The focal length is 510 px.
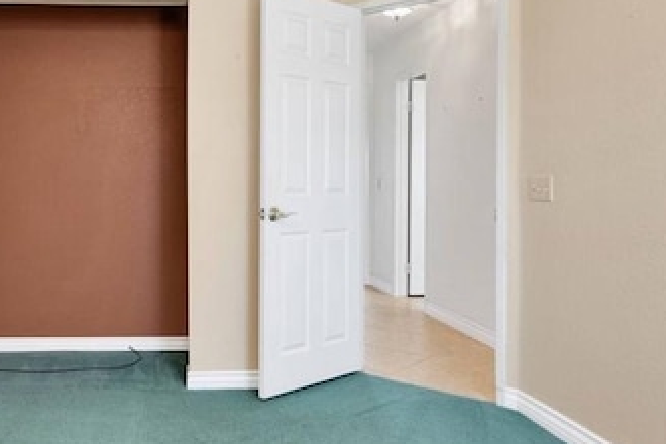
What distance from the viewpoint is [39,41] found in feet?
9.48

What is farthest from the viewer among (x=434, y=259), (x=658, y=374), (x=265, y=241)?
(x=434, y=259)

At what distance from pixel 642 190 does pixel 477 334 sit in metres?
2.10

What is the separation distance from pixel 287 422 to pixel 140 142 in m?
1.91

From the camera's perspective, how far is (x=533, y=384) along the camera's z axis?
2.73 m

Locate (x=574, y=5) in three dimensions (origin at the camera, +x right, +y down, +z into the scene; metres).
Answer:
(0.98, -0.93, 2.47)

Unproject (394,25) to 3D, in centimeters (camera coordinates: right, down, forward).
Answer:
(50, -183, 493)

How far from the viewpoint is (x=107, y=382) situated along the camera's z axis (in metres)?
2.65

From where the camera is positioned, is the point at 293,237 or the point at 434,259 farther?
the point at 434,259

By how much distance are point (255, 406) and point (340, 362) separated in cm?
62

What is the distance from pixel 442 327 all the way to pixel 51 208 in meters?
3.08

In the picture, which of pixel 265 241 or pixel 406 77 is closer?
pixel 265 241

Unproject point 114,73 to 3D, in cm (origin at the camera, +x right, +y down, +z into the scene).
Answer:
(-142, -96, 304)

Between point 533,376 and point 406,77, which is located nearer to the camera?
point 533,376

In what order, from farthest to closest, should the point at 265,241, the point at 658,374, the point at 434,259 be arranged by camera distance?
the point at 434,259, the point at 265,241, the point at 658,374

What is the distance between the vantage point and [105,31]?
3.00 meters

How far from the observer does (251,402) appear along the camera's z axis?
2.60 m

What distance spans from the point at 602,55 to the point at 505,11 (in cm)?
58

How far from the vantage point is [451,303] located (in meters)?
4.42

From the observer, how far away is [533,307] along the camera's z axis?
272cm

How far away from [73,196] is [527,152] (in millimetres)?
2596

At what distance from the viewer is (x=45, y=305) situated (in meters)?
3.00

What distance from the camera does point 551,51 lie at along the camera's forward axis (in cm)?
258
